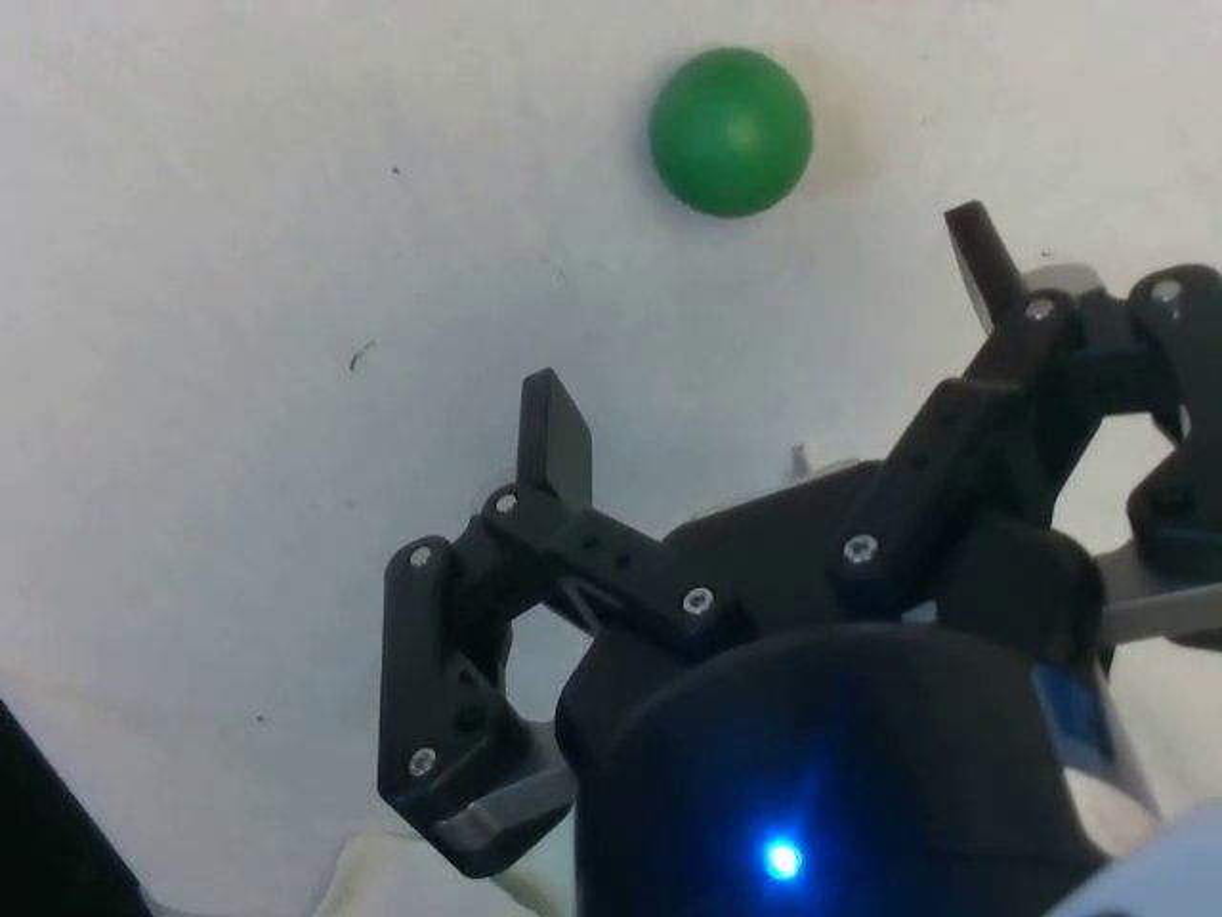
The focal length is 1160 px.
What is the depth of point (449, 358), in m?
0.395
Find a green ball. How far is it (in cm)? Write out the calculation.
Location: (732, 128)
Edge pixels: (672, 193), (790, 75)
Apparent size = sqrt((790 - 672)**2 + (193 - 75)**2) = 167 px
Physical size ~ 4.2 cm
Distance from the camera = focal length * physical size / apparent size = 1160 * 4.2 / 167 = 29.2 cm
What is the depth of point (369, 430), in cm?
41.8
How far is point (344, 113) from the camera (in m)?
0.343
